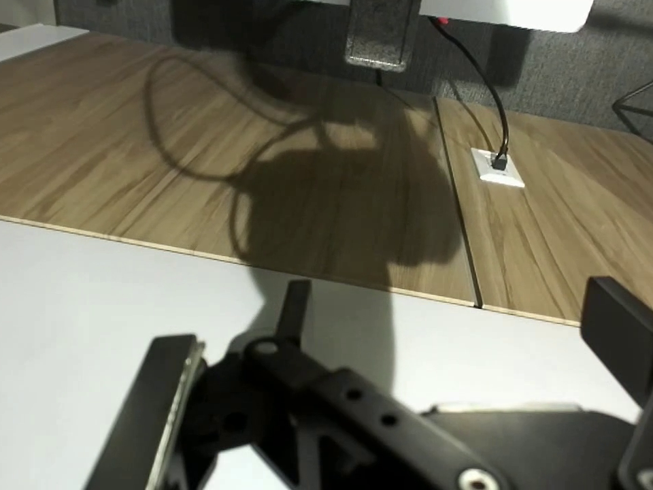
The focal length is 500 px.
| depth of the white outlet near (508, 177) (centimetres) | 91 |
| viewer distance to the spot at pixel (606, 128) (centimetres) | 125 |
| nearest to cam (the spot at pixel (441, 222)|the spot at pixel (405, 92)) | spot at pixel (441, 222) |
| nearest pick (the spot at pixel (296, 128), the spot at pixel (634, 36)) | spot at pixel (296, 128) |
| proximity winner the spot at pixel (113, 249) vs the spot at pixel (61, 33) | spot at pixel (113, 249) |
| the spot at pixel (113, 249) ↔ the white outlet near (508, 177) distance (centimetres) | 68 |
